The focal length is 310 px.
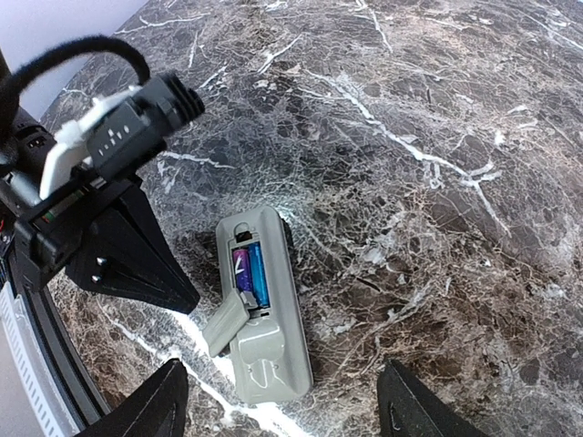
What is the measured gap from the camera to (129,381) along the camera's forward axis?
8.64 inches

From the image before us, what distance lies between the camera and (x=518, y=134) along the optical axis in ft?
0.63

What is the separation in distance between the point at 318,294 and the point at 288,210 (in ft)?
0.22

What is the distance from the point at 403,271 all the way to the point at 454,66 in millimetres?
195

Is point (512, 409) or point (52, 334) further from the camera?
point (52, 334)

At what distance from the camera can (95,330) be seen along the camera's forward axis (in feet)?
0.82

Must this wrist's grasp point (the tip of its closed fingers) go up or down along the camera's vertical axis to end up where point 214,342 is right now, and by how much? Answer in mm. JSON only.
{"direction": "down", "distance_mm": 32}

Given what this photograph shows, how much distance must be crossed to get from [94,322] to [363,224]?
0.26m

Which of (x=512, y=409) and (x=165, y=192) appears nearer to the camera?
(x=512, y=409)

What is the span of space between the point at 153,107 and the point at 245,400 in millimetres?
170

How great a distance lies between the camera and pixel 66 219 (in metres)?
0.13

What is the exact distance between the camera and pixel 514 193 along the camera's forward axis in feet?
0.59

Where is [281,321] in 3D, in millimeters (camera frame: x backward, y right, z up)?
(-182, -1, -62)

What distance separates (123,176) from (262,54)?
0.25 m

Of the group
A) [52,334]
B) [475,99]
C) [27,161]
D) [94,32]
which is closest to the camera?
[27,161]

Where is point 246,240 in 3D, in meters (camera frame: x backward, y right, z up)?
(-0.209, -0.025, -0.014)

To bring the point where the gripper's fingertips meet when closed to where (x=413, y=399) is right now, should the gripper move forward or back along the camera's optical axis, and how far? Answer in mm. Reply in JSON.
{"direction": "back", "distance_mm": 27}

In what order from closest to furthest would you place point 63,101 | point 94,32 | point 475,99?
point 475,99 < point 63,101 < point 94,32

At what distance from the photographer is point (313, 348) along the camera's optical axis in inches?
7.45

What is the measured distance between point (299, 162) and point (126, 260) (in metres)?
0.15

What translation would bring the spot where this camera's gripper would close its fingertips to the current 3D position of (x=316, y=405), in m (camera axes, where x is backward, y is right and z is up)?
(-0.081, 0.021, -0.067)

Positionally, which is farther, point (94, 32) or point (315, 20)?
point (94, 32)

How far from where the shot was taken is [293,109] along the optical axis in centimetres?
26.6

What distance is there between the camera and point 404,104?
9.19 inches

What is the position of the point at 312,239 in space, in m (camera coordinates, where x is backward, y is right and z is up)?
(-0.217, 0.021, -0.014)

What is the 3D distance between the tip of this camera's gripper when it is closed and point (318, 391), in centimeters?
10.4

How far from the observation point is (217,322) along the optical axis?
20.0cm
